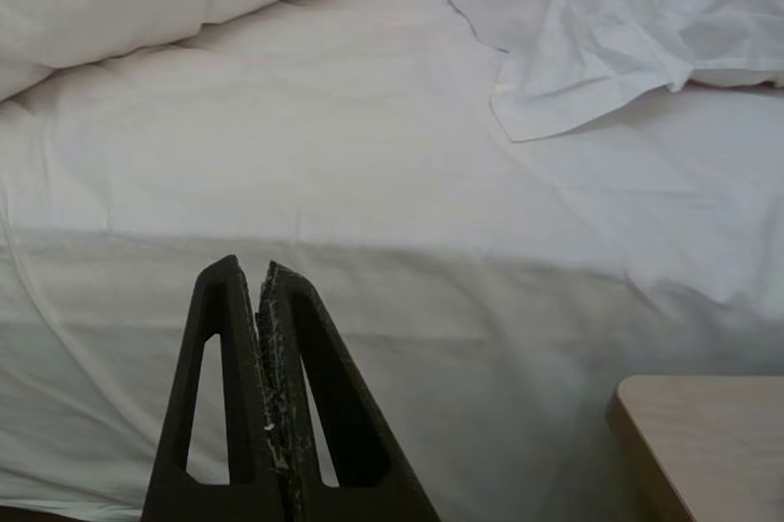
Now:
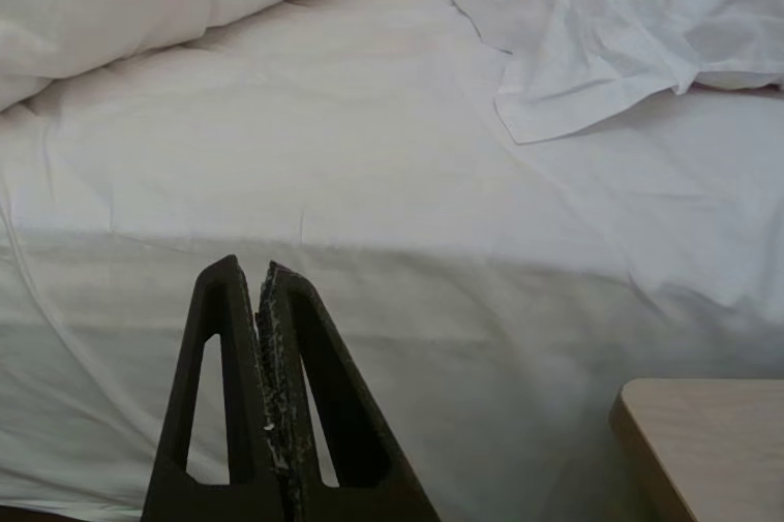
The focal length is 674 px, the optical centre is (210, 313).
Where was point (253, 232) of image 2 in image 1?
[250, 230]
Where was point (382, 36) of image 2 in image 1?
[378, 35]
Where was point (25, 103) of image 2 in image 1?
[19, 100]
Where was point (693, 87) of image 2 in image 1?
[688, 84]
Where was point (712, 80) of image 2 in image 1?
[707, 77]
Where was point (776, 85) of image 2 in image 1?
[771, 82]
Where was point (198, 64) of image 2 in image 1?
[194, 63]
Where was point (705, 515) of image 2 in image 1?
[702, 511]
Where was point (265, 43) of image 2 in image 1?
[261, 42]
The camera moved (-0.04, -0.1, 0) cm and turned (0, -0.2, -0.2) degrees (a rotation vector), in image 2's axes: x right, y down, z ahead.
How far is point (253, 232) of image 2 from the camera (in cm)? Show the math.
Same point in image 1: (250, 230)
Lens distortion: small
Without the rotation = (250, 230) rotated by (0, 0.2, 0.2) degrees = (253, 230)
Shift in y = 230 - 232 = -2 px, too small to triangulate
Depth ≈ 38.3 cm
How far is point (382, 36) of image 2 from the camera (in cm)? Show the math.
Same point in image 1: (378, 35)
Lens distortion: small
Without the rotation = (378, 35) rotated by (0, 0.2, 0.2) degrees = (381, 35)
Shift in x = 381 - 382 = -1 px, too small to triangulate
Depth ≈ 58.1 cm
